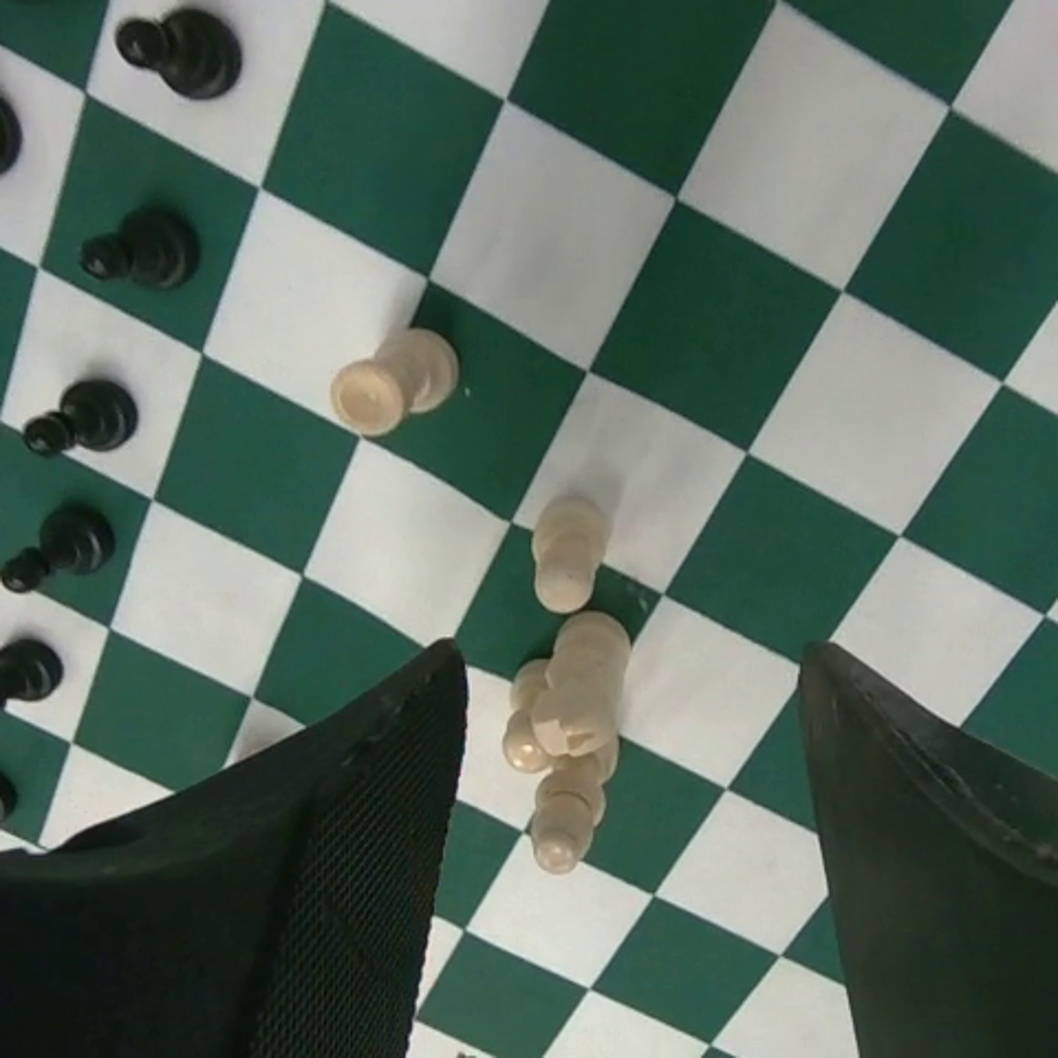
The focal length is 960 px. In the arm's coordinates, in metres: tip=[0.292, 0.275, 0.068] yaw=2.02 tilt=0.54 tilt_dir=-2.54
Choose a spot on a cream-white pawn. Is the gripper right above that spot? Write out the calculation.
Cream-white pawn: at (393, 386)
Where the gripper would land: (661, 533)
Error right in the image: about -0.044 m
Error up in the image: about 0.037 m
Image right, in the arm's axes = (cos(yaw), sin(yaw)) = (cos(2.02), sin(2.02)) = (-0.434, 0.901)
Image up, in the arm's axes = (-sin(yaw), cos(yaw)) = (-0.901, -0.434)
Move = error right * image right + error up * image up = -0.044 * (-0.434, 0.901) + 0.037 * (-0.901, -0.434) = (-0.014, -0.056) m
Goal = tip + move = (0.292, 0.275) + (-0.014, -0.056) = (0.278, 0.219) m
Length of the move = sqrt((-0.014)^2 + (-0.056)^2) = 0.058 m
Lined up (within 0.02 m)? 0.058 >= 0.02, so no
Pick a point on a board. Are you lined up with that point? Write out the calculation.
Board: at (1023, 439)
Where the gripper would land: (661, 533)
Error right in the image: about 0.073 m
Error up in the image: about 0.022 m
Image right, in the arm's axes = (cos(yaw), sin(yaw)) = (cos(2.02), sin(2.02)) = (-0.434, 0.901)
Image up, in the arm's axes = (-sin(yaw), cos(yaw)) = (-0.901, -0.434)
Move = error right * image right + error up * image up = 0.073 * (-0.434, 0.901) + 0.022 * (-0.901, -0.434) = (-0.052, 0.056) m
Goal = tip + move = (0.292, 0.275) + (-0.052, 0.056) = (0.240, 0.331) m
Length of the move = sqrt((-0.052)^2 + 0.056^2) = 0.076 m
Lined up (within 0.02 m)? 0.076 >= 0.02, so no
